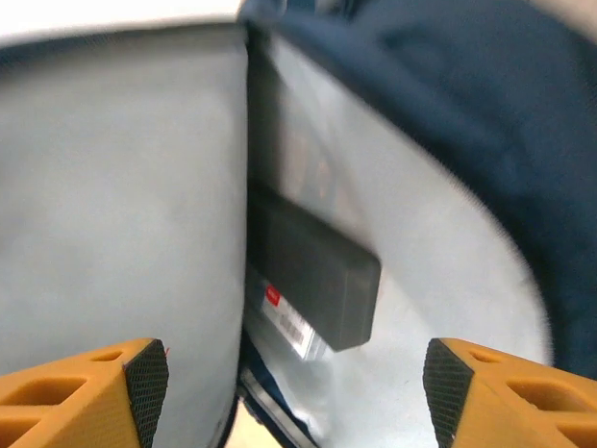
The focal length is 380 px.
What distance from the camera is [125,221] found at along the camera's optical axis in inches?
7.98

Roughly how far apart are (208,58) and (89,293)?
0.477ft

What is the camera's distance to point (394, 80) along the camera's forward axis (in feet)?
0.681

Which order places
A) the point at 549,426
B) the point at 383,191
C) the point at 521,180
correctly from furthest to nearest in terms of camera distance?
the point at 383,191 > the point at 521,180 > the point at 549,426

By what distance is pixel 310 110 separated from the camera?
0.848ft

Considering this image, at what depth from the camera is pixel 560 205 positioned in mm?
156

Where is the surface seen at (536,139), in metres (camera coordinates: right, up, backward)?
(0.100, 0.035, -0.159)

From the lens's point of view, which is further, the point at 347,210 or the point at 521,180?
the point at 347,210

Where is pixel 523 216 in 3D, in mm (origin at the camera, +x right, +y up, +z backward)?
(101, 3, -170)

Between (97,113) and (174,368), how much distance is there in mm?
167

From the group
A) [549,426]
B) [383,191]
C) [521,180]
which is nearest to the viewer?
[549,426]

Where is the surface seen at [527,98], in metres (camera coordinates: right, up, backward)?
(0.097, 0.053, -0.159)

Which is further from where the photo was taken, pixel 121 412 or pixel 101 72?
pixel 101 72

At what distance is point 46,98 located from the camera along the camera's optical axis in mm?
170

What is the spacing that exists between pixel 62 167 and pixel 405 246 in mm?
185

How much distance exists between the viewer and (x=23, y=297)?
178 mm

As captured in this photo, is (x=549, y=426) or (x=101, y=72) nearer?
(x=549, y=426)

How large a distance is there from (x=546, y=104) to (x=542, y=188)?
0.113ft

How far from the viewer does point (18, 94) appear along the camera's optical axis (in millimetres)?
162

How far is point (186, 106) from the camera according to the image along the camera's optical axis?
212mm

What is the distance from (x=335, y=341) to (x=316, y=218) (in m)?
0.087

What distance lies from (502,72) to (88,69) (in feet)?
0.629

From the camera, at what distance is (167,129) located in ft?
0.684
